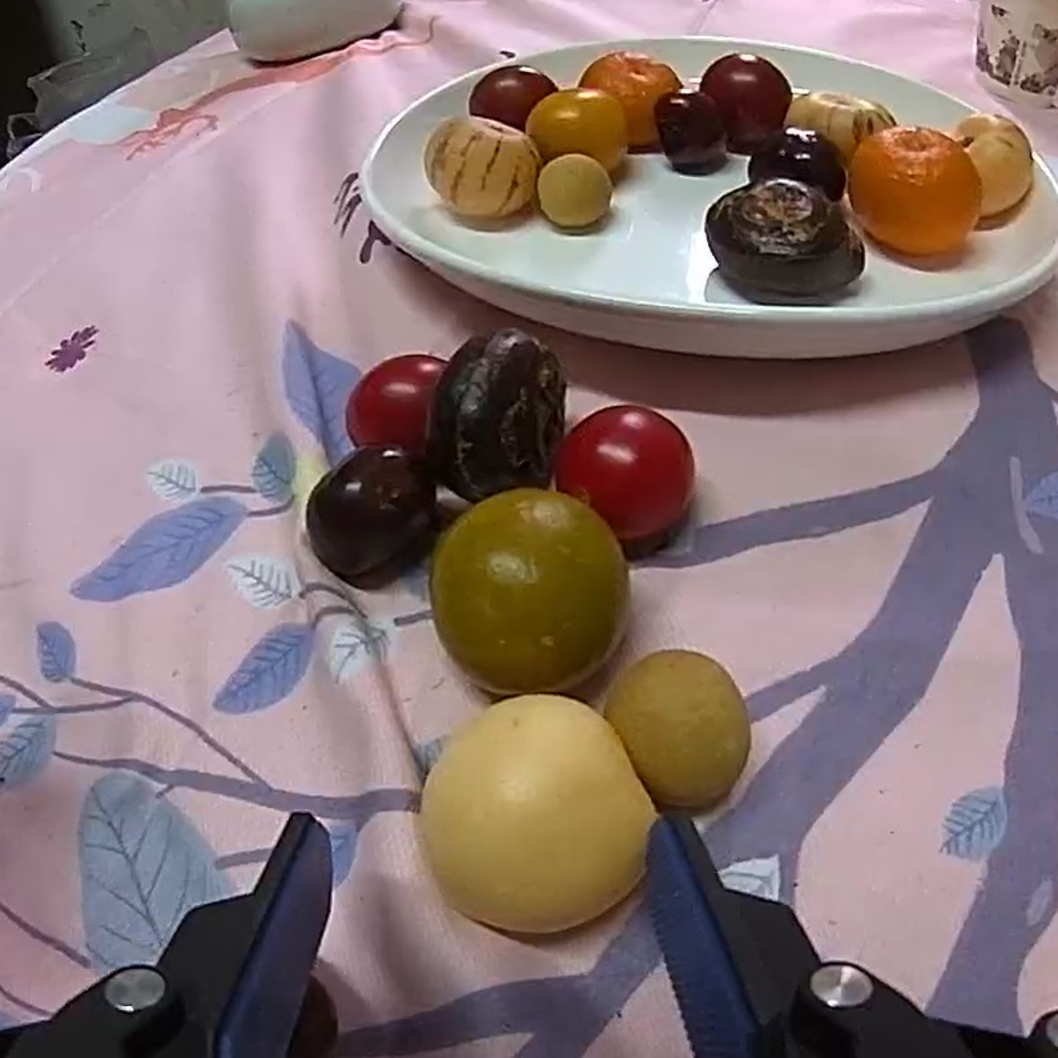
camera-frame move from the pale yellow fruit @ <535, 809> to the plate @ <638, 274>: 0.039 metres to the right, 0.137 metres up and 0.118 metres forward
the depth move for the green fruit @ <527, 575> to reach the plate @ <638, 274>, relative to the camera, is farther
Seen from the camera, the offset of the dark wrinkled fruit @ <498, 413> from the plate @ <638, 274> is 0.044 metres to the left, 0.064 metres down and 0.066 metres back.
the on-screen vertical direction for getting the green fruit @ <527, 575> to the plate @ <638, 274> is up
